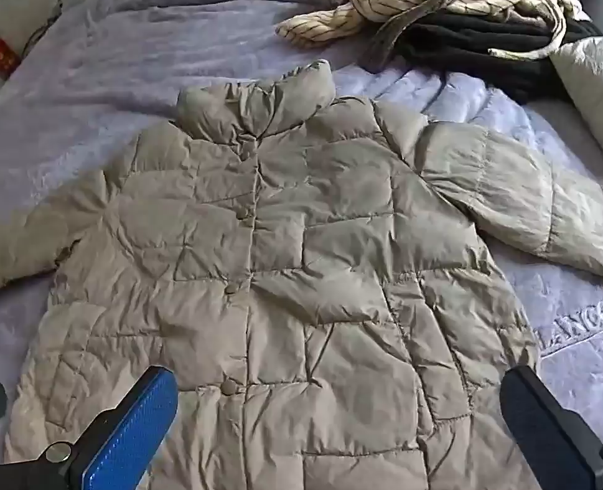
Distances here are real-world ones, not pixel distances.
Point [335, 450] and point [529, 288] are 26.5 cm apart.
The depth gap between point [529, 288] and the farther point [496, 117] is 13.6 cm.
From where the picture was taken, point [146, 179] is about 50.2 cm away.
